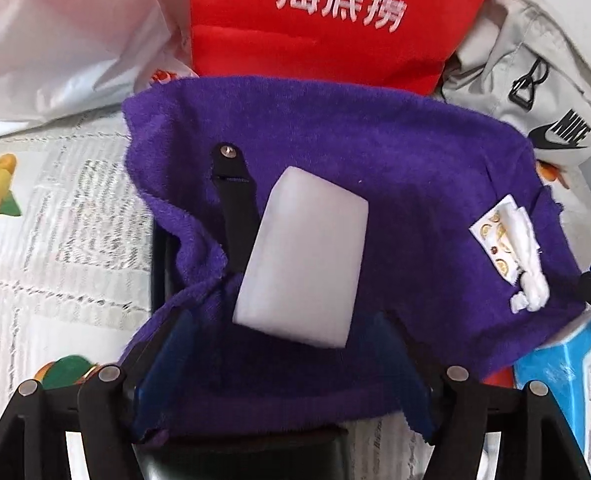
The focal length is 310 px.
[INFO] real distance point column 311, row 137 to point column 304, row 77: 6.8 cm.
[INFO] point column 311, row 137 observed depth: 21.1 cm.
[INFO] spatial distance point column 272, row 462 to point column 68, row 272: 15.0 cm.
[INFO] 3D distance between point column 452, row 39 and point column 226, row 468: 30.8 cm.
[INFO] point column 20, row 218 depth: 14.5 cm.
